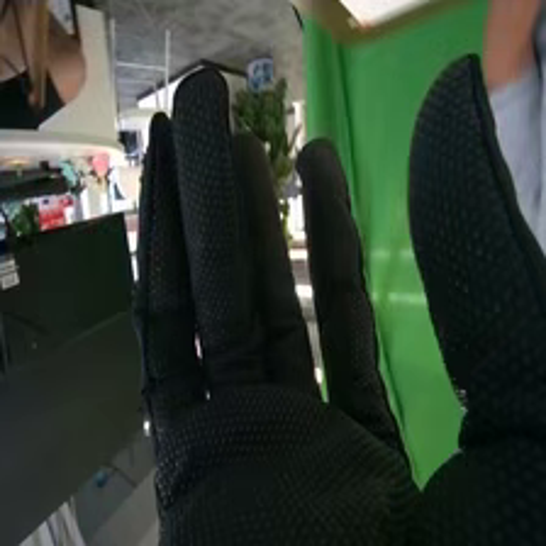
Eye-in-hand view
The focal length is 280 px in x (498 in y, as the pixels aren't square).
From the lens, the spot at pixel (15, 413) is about 537 millimetres away.
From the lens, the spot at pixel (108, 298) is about 723 millimetres away.
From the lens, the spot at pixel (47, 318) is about 599 millimetres away.
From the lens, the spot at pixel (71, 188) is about 683 millimetres away.
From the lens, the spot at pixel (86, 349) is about 670 millimetres away.
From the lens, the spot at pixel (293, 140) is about 2379 millimetres away.
